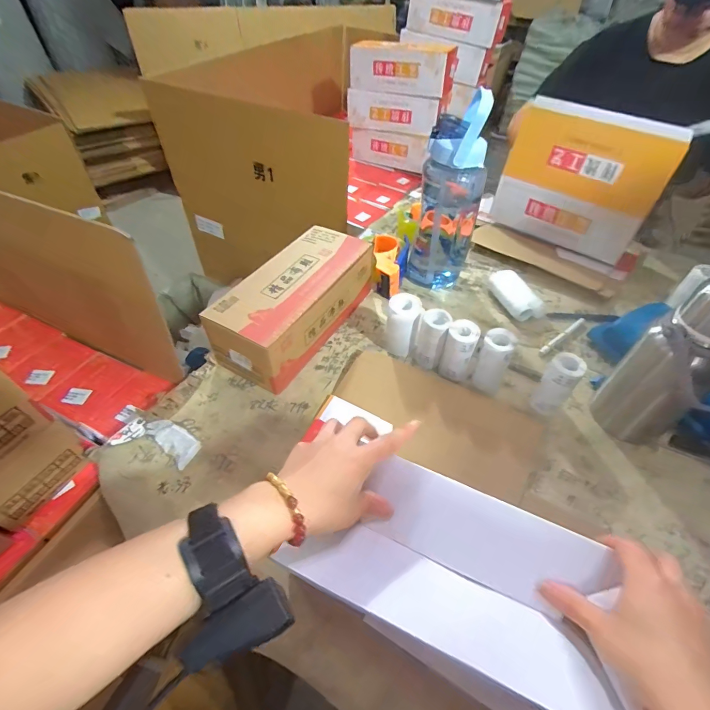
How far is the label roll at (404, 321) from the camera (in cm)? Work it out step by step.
Edges: (410, 293), (391, 355)
True size ≈ 10.3 cm
Size in the image = √((410 − 391)² + (355 − 293)²) = 65 px
Focal length ≈ 380 px
Depth = focal length × true size ÷ size in the image = 380 × 10.3 ÷ 65 = 60.2 cm
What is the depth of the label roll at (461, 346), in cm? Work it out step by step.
Edges: (468, 320), (450, 380)
True size ≈ 9.5 cm
Size in the image = √((468 − 450)² + (380 − 320)²) = 63 px
Depth = focal length × true size ÷ size in the image = 380 × 9.5 ÷ 63 = 57.3 cm
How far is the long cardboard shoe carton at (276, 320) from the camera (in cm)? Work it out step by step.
Edges: (349, 235), (228, 369)
True size ≈ 29.9 cm
Size in the image = √((349 − 228)² + (369 − 235)²) = 181 px
Depth = focal length × true size ÷ size in the image = 380 × 29.9 ÷ 181 = 62.8 cm
